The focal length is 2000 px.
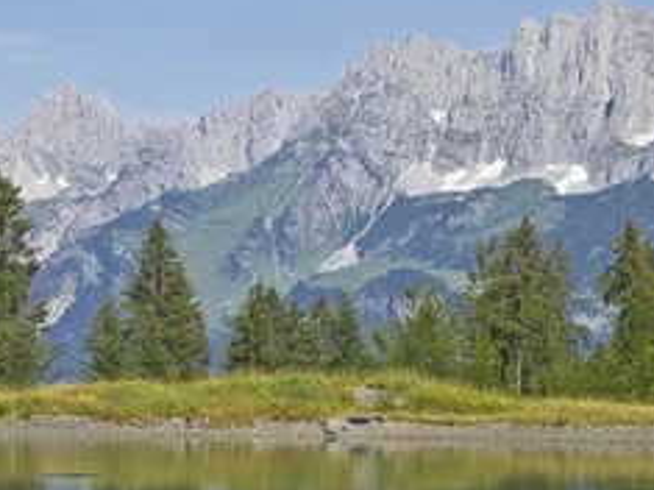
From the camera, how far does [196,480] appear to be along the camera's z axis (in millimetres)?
72299

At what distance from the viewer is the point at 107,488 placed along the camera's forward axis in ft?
223

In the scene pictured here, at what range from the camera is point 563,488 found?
71.0 m

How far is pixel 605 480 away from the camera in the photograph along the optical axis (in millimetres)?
74641

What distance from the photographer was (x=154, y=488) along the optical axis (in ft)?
225

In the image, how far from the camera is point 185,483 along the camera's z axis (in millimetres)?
71049

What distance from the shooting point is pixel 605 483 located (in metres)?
73.3

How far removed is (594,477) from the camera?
76079 mm
